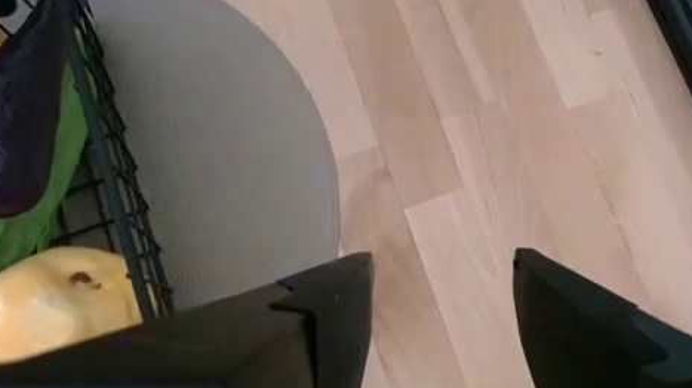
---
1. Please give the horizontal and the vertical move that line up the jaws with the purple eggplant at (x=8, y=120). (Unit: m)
Left by 0.175 metres and up by 0.013 metres.
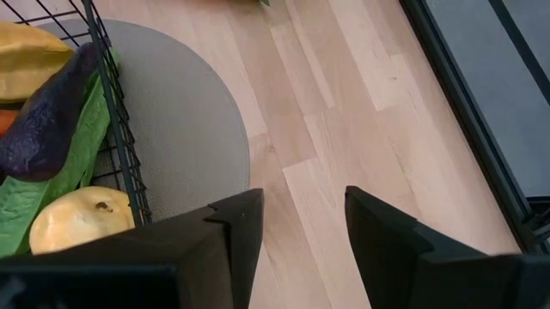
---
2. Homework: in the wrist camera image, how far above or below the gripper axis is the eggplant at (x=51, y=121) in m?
Up by 0.007 metres.
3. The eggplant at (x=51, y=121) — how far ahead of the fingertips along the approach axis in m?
0.102 metres.
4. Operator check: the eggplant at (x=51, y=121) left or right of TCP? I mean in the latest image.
Left.
